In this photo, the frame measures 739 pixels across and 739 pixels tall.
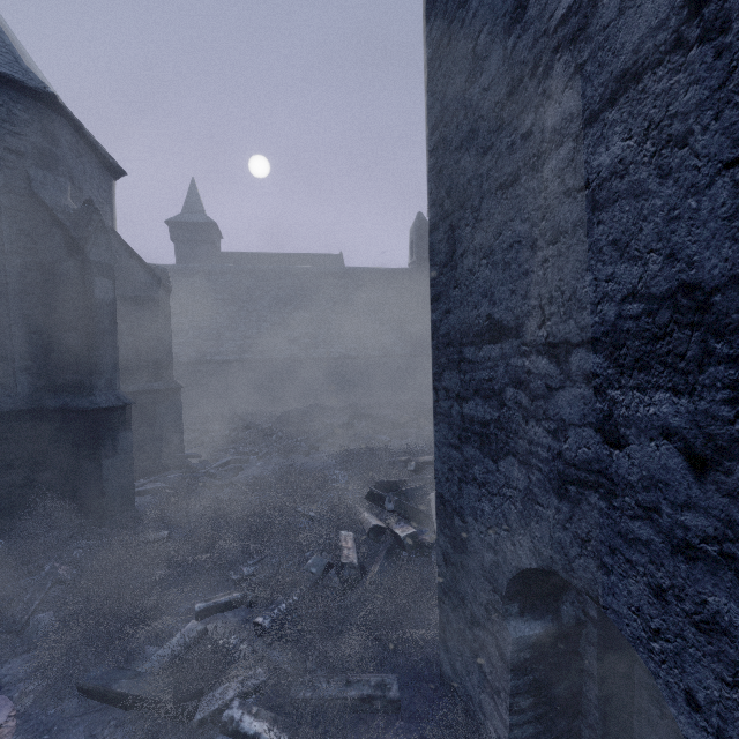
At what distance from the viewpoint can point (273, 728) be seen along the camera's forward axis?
8.77 ft

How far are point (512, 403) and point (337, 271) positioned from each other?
2499 cm

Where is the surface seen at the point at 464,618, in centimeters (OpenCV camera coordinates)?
(74, 193, 286)

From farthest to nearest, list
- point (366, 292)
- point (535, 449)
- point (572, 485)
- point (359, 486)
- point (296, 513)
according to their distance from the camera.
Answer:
point (366, 292) > point (359, 486) > point (296, 513) > point (535, 449) > point (572, 485)

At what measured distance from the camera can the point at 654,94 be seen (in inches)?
49.7

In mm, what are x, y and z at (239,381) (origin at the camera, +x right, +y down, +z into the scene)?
(-6674, 623, 18984)

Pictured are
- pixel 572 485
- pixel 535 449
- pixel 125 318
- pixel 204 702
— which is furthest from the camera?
pixel 125 318

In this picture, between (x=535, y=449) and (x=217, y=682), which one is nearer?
(x=535, y=449)

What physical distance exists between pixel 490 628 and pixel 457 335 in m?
2.03

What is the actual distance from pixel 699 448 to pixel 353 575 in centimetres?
432

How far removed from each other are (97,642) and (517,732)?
155 inches

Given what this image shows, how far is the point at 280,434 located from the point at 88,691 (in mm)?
8998

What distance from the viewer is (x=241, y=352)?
19141 millimetres

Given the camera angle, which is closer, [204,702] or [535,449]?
[535,449]

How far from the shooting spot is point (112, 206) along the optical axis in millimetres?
8914

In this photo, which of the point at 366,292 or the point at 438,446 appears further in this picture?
the point at 366,292

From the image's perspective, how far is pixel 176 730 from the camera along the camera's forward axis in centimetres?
295

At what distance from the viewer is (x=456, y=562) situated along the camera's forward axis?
296cm

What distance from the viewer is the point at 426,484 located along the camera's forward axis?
7.85m

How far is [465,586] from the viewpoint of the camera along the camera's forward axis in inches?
111

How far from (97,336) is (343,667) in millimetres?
6008

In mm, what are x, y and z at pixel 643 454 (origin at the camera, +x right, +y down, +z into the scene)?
(1005, 311, 1354)

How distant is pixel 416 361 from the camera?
2102cm
